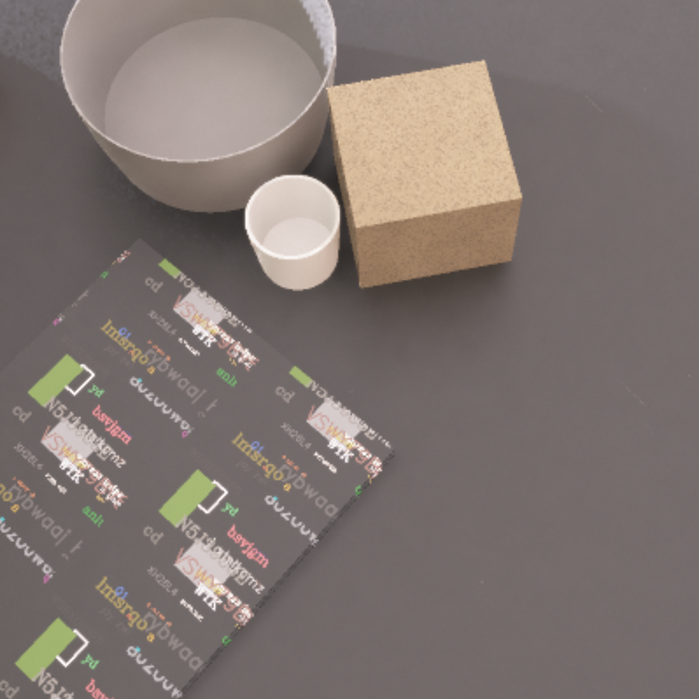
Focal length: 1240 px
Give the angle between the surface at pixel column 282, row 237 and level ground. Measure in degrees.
approximately 0°
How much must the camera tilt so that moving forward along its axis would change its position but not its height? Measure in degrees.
approximately 68°
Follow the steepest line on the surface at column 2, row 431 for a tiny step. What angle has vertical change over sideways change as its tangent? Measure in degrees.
approximately 0°
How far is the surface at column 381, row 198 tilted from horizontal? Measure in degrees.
approximately 0°
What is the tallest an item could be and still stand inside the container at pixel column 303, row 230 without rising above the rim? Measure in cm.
approximately 3.6 centimetres
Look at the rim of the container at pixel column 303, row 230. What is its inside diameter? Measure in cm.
approximately 4.1 centimetres
